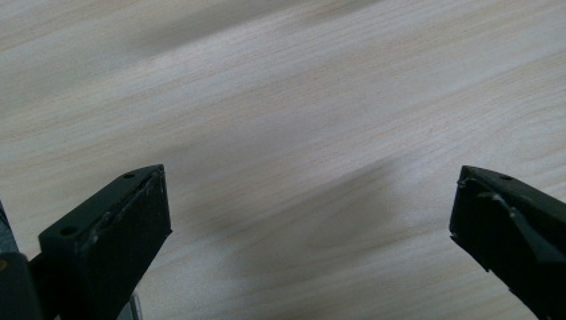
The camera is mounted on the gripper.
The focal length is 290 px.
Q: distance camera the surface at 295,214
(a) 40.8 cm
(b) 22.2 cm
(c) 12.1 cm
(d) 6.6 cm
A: c
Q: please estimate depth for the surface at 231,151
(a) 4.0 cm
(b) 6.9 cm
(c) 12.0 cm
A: c
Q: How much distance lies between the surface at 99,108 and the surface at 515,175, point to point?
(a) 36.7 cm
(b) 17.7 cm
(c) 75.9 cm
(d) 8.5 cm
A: b
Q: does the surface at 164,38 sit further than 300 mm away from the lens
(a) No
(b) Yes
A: a
